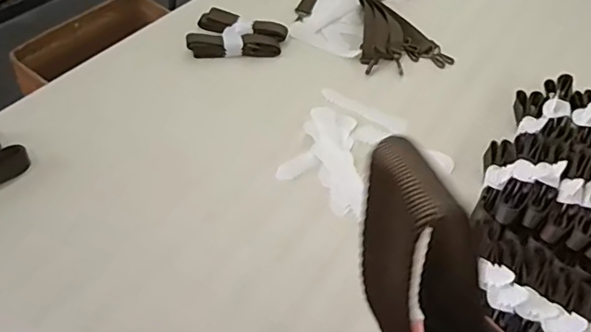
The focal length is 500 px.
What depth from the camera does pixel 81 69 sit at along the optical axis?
0.991 meters

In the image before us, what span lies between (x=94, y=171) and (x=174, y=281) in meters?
0.226

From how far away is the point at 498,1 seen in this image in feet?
4.491

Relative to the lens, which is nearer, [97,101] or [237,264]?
[237,264]

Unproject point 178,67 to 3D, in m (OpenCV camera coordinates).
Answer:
(-0.243, -0.204, 1.010)

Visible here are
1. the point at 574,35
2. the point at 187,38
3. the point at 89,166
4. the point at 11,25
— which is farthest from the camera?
the point at 11,25

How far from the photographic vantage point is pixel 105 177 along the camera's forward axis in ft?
2.605

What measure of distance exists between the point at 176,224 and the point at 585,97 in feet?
2.674

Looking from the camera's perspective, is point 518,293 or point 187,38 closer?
point 518,293

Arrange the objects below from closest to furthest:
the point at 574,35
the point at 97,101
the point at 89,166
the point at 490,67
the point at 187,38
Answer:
the point at 89,166 → the point at 97,101 → the point at 187,38 → the point at 490,67 → the point at 574,35

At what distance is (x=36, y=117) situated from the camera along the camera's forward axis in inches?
34.78

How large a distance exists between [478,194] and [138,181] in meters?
0.579

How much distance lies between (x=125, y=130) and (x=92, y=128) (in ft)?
0.191

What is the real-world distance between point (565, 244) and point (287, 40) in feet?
2.178

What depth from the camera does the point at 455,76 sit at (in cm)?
112.1

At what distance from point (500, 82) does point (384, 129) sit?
0.318 metres

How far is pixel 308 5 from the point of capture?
1220 millimetres

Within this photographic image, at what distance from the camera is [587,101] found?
988 millimetres

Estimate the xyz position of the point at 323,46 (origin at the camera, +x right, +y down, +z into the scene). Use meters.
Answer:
(0.062, -0.269, 1.119)

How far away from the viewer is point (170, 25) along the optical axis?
1.087m

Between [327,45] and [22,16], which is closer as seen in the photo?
[327,45]

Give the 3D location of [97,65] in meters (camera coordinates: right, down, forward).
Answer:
(-0.409, -0.208, 1.000)

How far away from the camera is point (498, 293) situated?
73.1cm
